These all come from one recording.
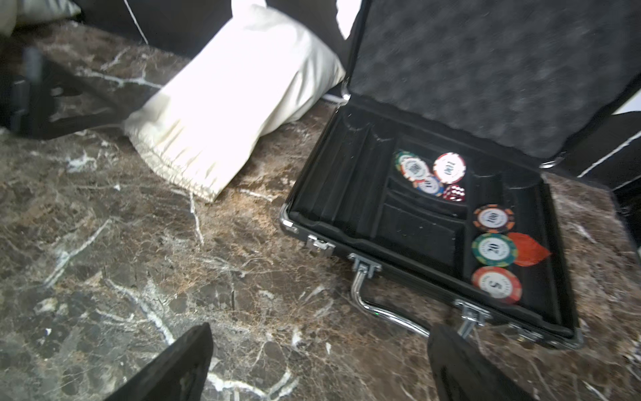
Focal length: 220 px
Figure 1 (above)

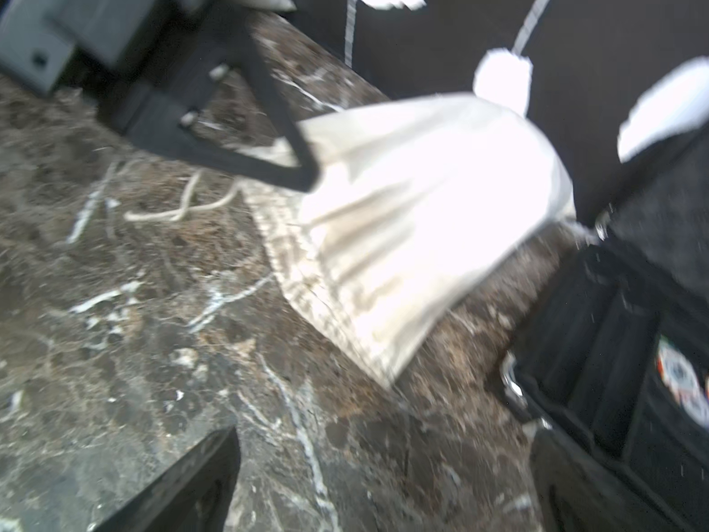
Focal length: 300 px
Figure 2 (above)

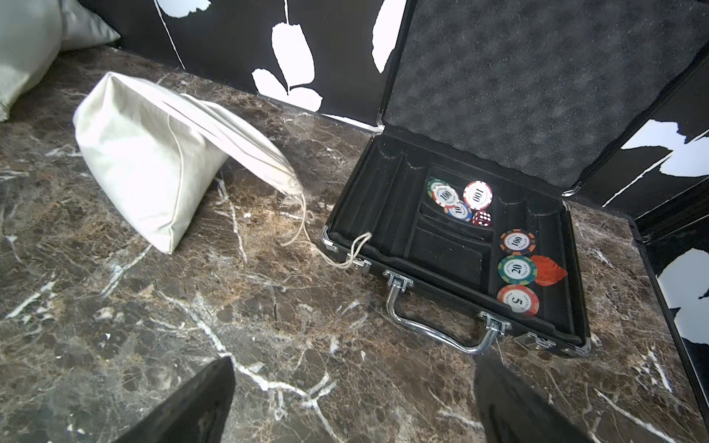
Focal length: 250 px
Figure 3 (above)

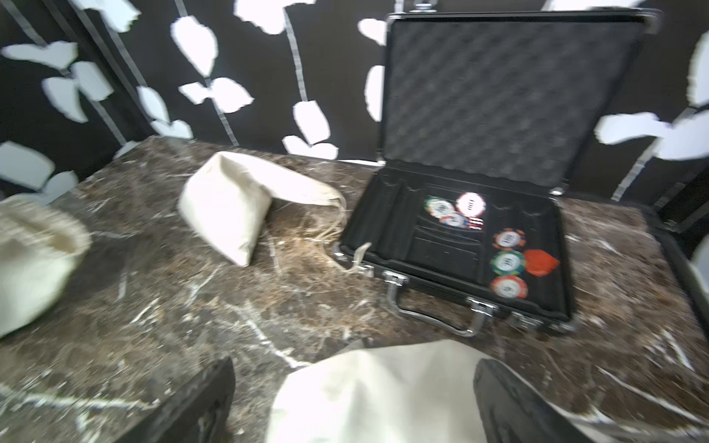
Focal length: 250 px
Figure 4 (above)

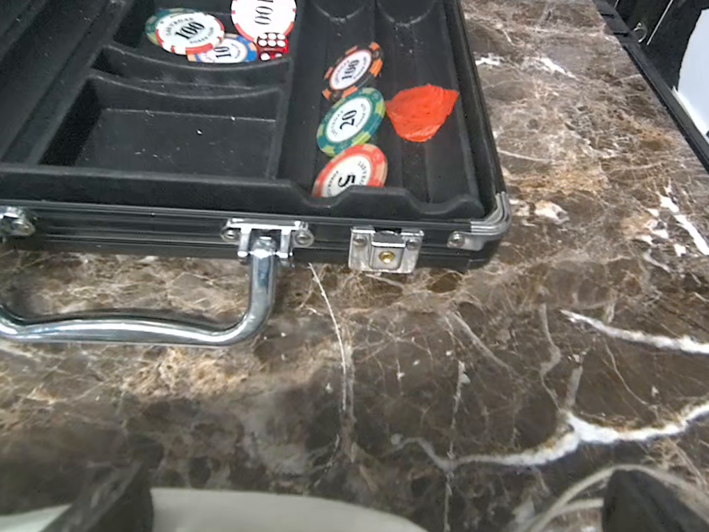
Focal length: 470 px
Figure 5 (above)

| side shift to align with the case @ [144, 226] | 8.9 cm left |
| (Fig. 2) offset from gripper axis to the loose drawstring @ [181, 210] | 17.3 cm left; 1.4 cm up |
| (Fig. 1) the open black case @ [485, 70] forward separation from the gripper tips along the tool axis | 24.3 cm |
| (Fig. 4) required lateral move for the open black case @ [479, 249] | right |
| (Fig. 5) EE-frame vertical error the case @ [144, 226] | 0.5 cm up |
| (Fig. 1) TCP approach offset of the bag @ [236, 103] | 23.6 cm |
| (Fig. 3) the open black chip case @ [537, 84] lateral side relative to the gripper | right |
